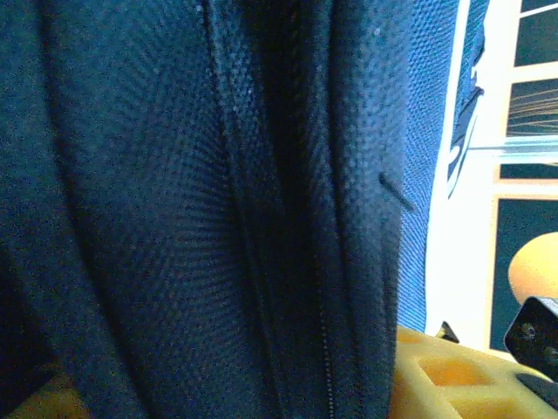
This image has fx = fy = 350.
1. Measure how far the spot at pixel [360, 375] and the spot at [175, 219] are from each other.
4.3 cm.
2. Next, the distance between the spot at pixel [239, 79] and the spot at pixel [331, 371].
5.4 cm.
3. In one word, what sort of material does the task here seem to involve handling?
Fabric
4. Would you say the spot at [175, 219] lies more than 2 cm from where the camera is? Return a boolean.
True
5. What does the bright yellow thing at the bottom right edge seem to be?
Part of the gripper
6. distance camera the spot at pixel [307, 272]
6.1 cm.
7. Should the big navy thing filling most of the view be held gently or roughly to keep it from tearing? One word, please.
Gently
